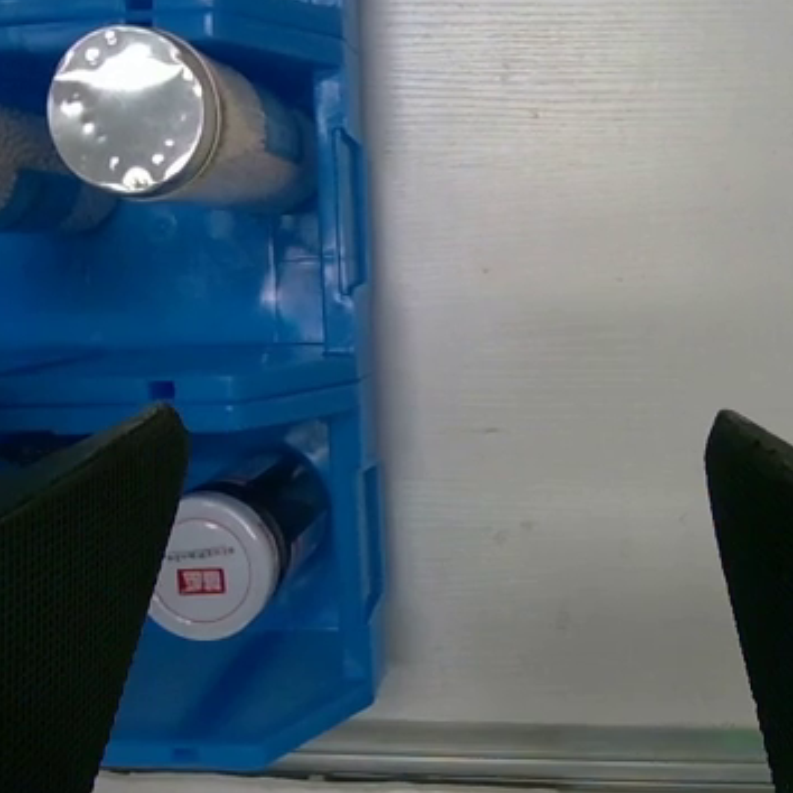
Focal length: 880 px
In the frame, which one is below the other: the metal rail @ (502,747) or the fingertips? In the frame, the metal rail @ (502,747) is below the fingertips.
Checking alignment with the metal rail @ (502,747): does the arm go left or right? The metal rail @ (502,747)? right.
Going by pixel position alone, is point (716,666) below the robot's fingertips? Yes.
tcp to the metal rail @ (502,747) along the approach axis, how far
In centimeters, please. Something like 4.0 cm.
